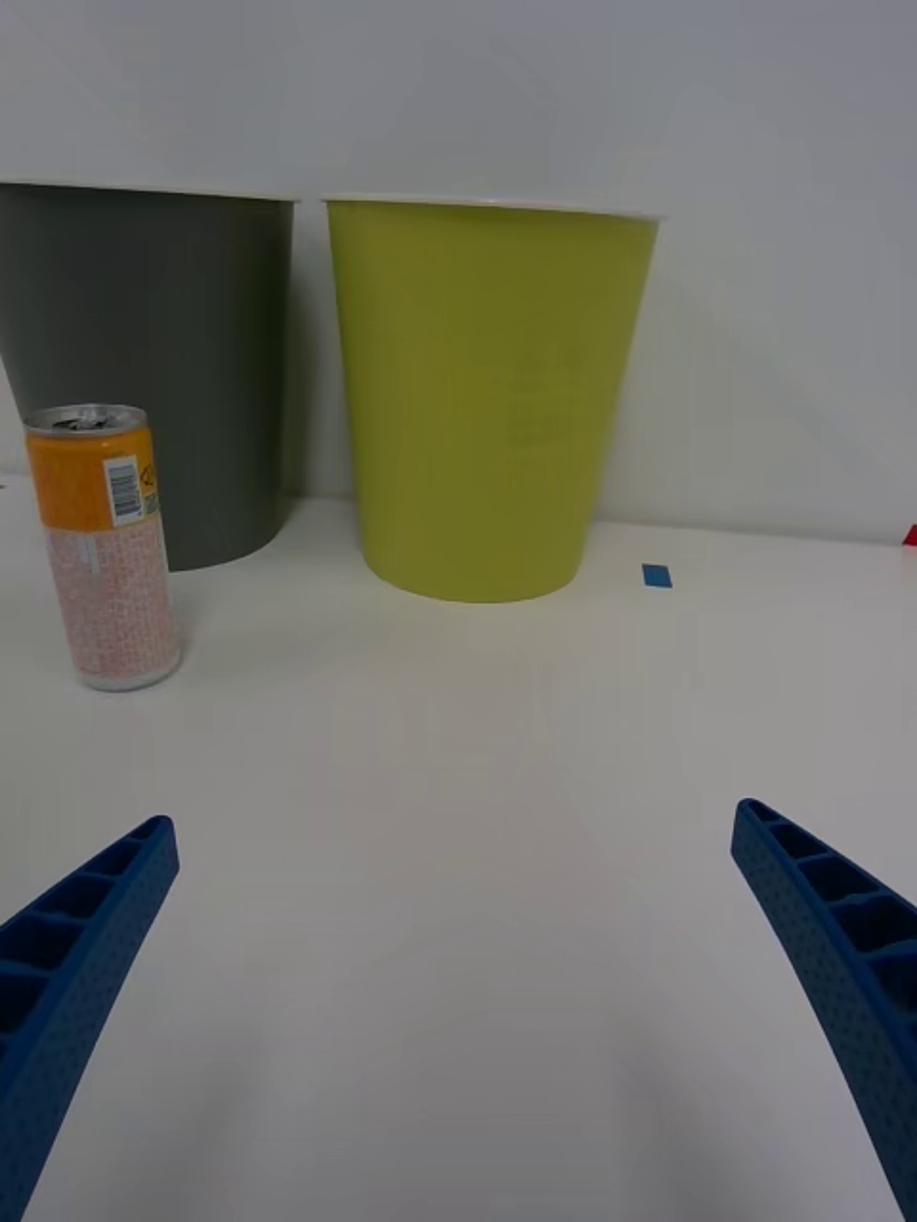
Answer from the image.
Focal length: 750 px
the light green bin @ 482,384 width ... 0.16 meters
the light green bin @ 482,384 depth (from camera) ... 0.41 meters
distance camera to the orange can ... 0.33 meters
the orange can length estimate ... 0.14 meters
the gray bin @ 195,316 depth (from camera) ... 0.43 meters
